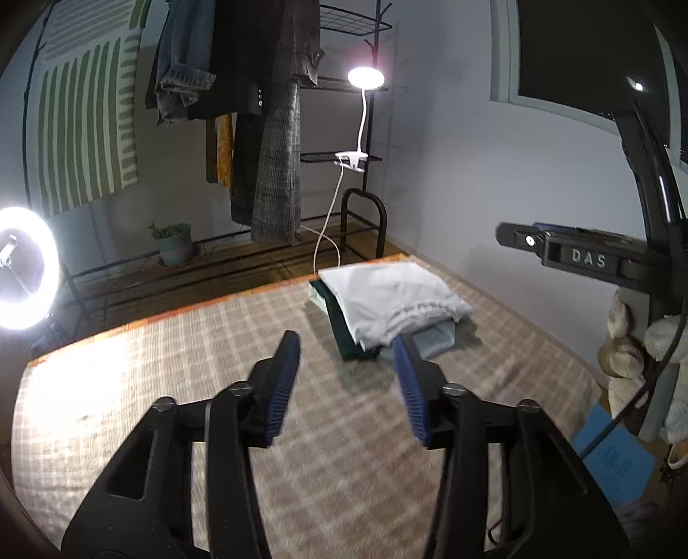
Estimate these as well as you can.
* **3D dist point (492, 274) to the checked mat seen at (172, 366) (millimetres):** 1250
* **point (543, 274) depth from viewpoint (millimetres):** 885
